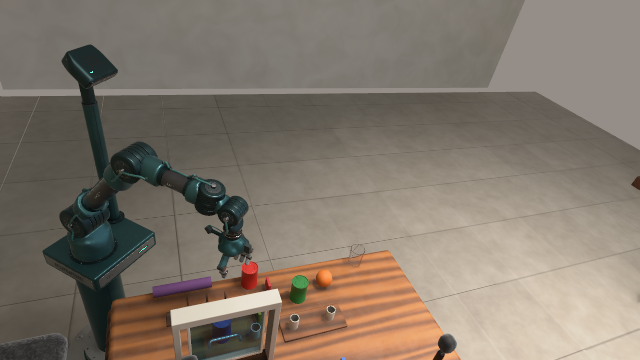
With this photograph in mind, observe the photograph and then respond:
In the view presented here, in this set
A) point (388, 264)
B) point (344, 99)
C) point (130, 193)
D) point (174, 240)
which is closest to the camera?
point (388, 264)

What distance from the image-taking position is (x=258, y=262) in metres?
2.712

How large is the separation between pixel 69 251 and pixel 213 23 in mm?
3543

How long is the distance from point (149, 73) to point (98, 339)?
3447 millimetres

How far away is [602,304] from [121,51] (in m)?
5.098

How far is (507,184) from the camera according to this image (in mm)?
4081

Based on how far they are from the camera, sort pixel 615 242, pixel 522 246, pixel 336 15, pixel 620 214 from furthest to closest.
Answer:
1. pixel 336 15
2. pixel 620 214
3. pixel 615 242
4. pixel 522 246

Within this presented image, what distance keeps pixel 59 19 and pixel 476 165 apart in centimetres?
463.4

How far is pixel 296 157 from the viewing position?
3883mm

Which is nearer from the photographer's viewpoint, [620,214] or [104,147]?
[104,147]

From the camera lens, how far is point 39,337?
4.050 ft

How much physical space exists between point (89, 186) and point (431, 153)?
11.101ft

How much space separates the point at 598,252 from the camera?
3.384 m

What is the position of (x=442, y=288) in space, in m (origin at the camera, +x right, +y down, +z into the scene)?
(0.881, 0.781, 2.776)

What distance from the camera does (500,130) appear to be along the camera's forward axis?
5.187 metres

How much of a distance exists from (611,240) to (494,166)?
128.7cm

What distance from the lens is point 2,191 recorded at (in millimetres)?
2891

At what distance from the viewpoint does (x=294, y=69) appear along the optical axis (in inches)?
201.29

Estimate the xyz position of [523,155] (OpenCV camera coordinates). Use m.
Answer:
(2.473, -0.298, 4.688)

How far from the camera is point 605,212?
3929 mm

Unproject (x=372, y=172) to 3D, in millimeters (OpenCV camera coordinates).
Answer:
(527, -75, 3872)

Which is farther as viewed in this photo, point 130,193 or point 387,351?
point 130,193

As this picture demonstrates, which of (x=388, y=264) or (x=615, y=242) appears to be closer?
(x=388, y=264)
